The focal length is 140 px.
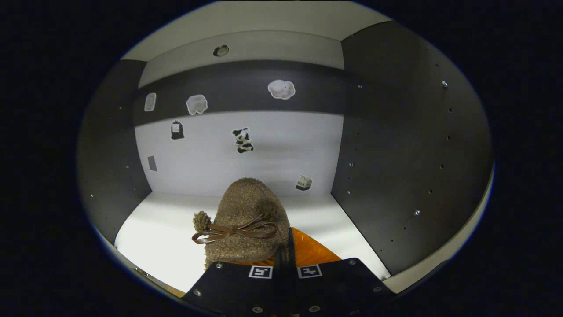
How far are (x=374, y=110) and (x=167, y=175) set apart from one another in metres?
0.464

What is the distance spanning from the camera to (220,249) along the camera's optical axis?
8.8 cm

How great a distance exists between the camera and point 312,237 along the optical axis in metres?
0.209

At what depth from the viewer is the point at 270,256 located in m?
0.091

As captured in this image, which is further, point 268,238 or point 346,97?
point 346,97

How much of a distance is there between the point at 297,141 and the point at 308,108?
0.256ft

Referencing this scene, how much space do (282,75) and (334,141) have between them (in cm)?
18.6

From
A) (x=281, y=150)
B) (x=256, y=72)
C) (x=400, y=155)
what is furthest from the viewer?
(x=281, y=150)

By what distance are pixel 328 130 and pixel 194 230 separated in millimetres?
351

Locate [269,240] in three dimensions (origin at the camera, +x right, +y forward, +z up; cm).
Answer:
(-1.1, 10.6, -7.9)

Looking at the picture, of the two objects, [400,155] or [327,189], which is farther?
[327,189]

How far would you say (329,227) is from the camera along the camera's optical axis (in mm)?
231

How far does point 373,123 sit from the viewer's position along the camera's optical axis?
7.08 inches

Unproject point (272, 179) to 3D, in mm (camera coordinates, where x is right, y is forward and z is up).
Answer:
(-21, 307, -44)

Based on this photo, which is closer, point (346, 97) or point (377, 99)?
point (377, 99)

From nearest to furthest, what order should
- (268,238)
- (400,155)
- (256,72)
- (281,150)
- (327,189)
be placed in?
(268,238)
(400,155)
(256,72)
(281,150)
(327,189)

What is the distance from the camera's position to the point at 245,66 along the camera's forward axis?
193mm

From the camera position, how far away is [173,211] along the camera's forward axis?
0.767 feet

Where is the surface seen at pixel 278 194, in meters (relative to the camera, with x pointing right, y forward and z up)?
(-0.009, 0.329, -0.089)

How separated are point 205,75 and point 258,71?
10.4cm

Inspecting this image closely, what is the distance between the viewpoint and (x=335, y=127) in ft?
0.890

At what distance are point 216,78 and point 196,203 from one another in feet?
1.029

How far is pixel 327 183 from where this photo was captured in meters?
0.335
